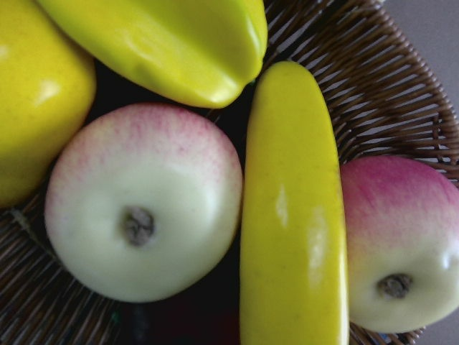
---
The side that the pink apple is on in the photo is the left.
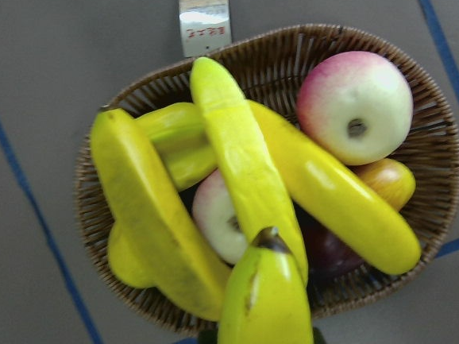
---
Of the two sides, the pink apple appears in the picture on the right.
